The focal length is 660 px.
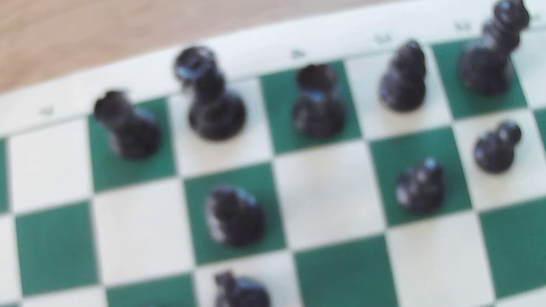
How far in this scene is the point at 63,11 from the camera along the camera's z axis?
29.3 cm

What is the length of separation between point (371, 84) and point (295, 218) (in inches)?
2.53

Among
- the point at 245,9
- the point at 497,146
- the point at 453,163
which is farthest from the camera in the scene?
the point at 245,9

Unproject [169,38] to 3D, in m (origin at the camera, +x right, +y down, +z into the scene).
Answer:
(-0.044, -0.051, 0.281)

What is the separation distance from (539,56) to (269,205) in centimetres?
13.8

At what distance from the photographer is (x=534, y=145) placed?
25.2cm

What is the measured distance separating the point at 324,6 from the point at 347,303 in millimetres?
127

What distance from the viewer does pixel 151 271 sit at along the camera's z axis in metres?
0.249

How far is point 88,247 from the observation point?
25.4cm

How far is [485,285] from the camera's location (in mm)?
237

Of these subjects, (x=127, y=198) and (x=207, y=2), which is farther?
(x=207, y=2)

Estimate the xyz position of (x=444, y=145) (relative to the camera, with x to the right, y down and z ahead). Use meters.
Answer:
(0.069, -0.004, 0.255)

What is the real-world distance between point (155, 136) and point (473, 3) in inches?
6.00

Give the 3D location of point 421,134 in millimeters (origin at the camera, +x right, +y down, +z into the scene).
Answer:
(60, -8, 257)

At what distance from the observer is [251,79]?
0.890 ft

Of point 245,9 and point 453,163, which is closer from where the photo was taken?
point 453,163

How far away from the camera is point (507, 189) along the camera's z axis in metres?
0.247

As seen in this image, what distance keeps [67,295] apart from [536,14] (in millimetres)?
240

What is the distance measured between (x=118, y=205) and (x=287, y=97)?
81mm

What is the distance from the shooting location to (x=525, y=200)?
0.805 ft

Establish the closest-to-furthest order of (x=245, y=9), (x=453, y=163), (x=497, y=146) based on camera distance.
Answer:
(x=497, y=146), (x=453, y=163), (x=245, y=9)

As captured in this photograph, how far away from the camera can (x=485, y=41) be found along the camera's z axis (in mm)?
234
